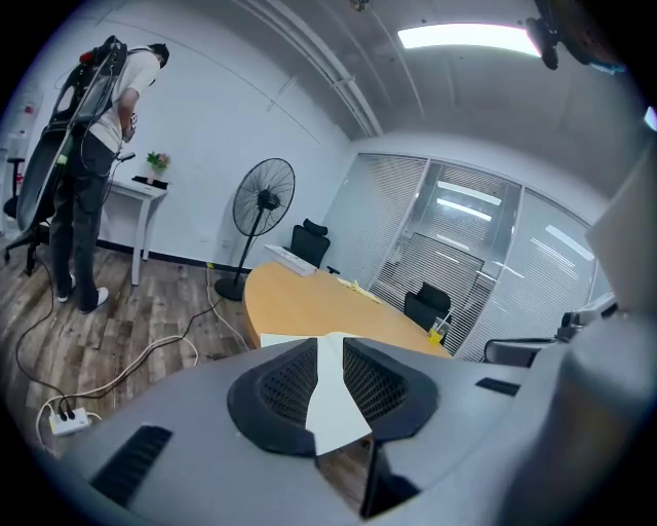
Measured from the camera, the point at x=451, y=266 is 125 cm away.
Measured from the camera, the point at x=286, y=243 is 215 cm away.
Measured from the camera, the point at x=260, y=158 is 150 cm away.
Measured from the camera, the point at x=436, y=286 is 130 cm away.
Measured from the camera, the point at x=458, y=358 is 101 cm away.
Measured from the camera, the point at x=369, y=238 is 177 cm away.
